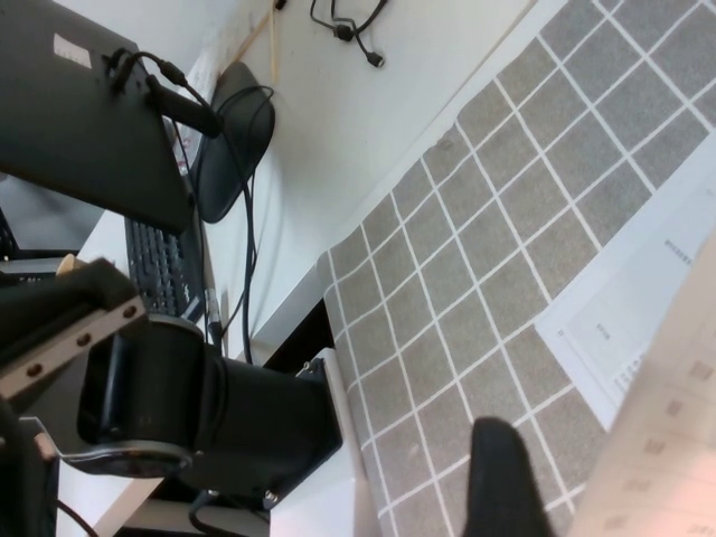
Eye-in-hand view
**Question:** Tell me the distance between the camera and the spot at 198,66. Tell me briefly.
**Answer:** Maybe 1066 mm.

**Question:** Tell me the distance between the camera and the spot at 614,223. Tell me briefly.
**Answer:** Maybe 380 mm.

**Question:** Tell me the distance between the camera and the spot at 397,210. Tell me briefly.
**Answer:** Maybe 545 mm.

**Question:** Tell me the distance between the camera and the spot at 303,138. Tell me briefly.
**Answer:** Maybe 716 mm.

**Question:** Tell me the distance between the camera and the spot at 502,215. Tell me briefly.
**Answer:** Maybe 450 mm.

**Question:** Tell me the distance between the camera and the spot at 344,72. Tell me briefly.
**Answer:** Maybe 691 mm.

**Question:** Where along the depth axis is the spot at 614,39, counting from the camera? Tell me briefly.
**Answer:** Somewhere near 422 mm.

